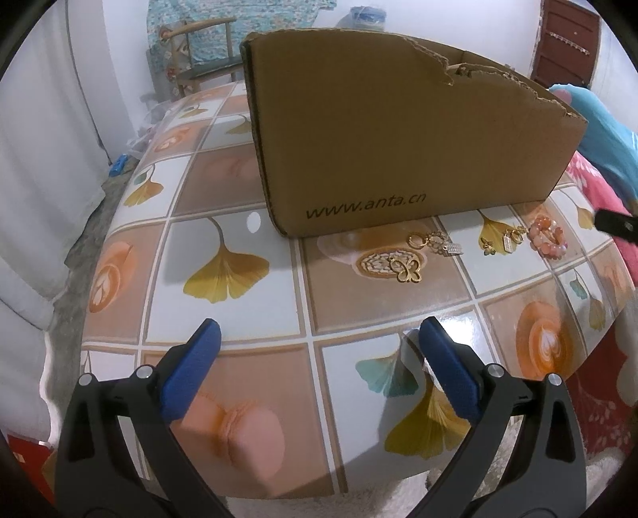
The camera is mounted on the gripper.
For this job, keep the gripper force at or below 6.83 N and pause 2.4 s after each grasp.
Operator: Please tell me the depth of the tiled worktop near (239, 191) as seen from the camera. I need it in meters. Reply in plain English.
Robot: Roughly 0.172 meters.
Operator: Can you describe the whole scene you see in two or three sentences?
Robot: You are looking over a table with a patterned surface of brown and white squares, many showing yellow leaves. An open brown container stands across the far part of it, with several small pieces of jewellery lying nearby. Behind are a chair, white curtains on the left and colourful bedding on the right.
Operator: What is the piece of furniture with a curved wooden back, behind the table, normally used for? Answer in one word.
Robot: Sitting
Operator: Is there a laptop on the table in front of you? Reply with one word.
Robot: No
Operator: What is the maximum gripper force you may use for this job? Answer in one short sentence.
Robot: The maximum gripper force is 6.83 N.
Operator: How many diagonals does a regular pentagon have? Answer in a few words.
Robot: Five diagonals
